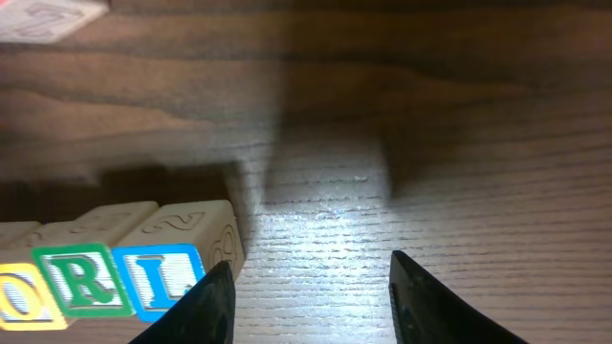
fingertip centering move for the cube at (36,22) (cm) = left 8, up 7
